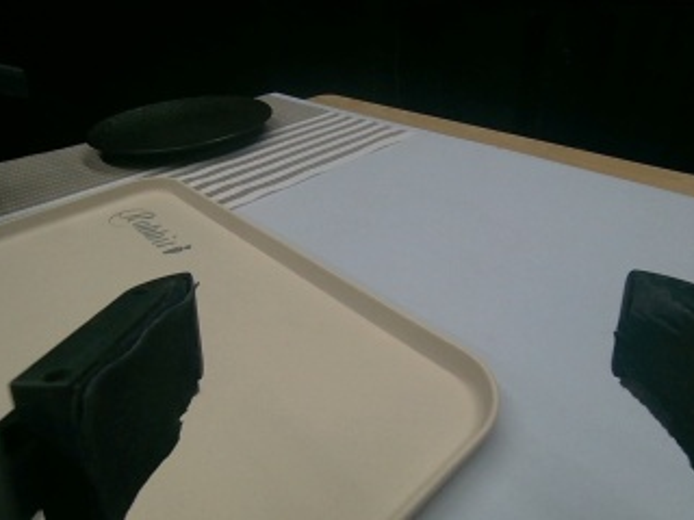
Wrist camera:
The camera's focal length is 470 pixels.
**Question:** distance camera pixel 504,360
**Answer:** 24.0 cm

**Question:** How far off is pixel 504,360 from pixel 452,206?
**Answer:** 16.9 cm

**Question:** Quick check: how far is pixel 536,382 from pixel 521,339?
**Answer:** 3.0 cm

**Question:** distance from pixel 484,471 to pixel 640,131?
**Answer:** 139.1 cm

**Question:** Give me the range from the camera to pixel 521,339.
**Answer:** 25.2 cm

**Question:** Depth of pixel 452,206 from the viewer?
**Answer:** 37.9 cm

